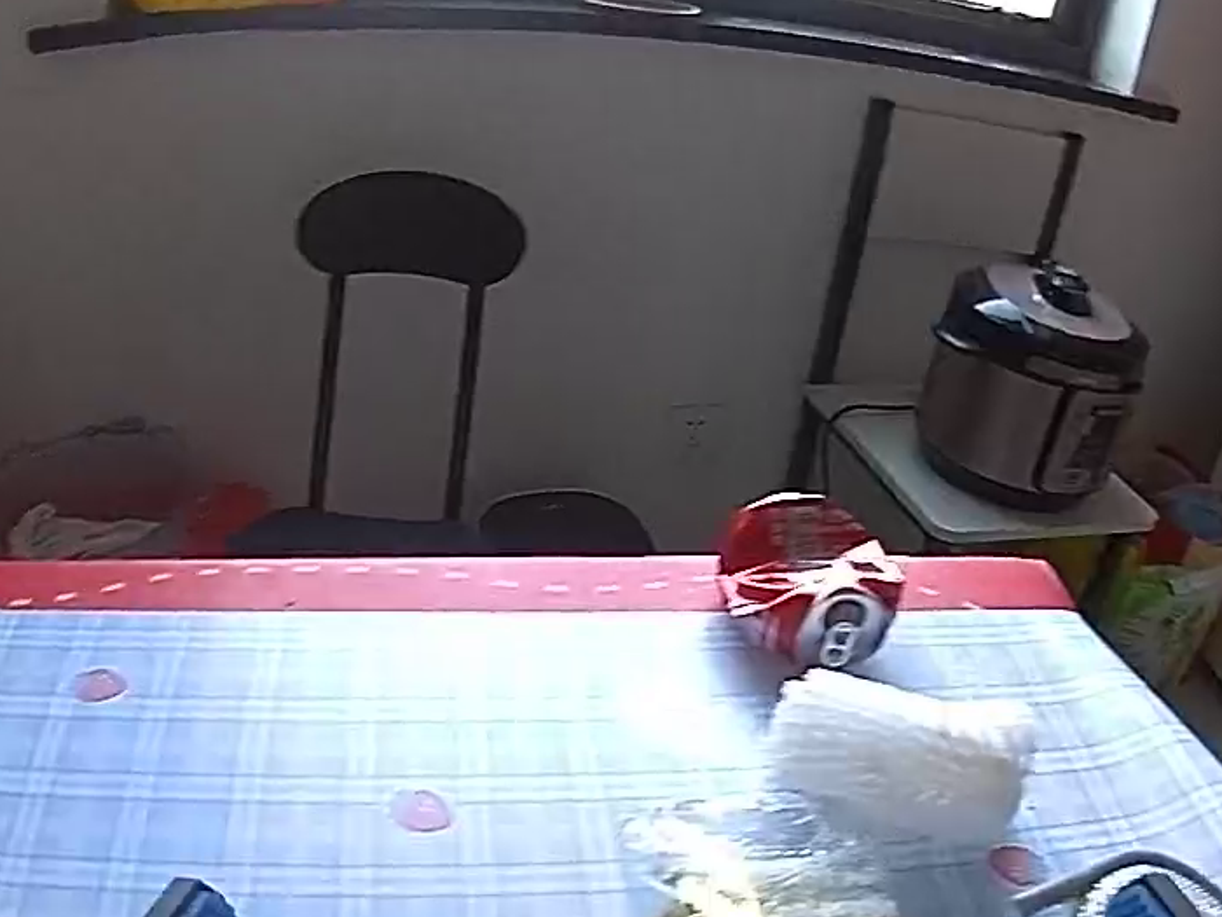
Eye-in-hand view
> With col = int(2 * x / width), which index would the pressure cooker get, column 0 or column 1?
column 1
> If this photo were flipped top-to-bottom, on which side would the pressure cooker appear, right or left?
right
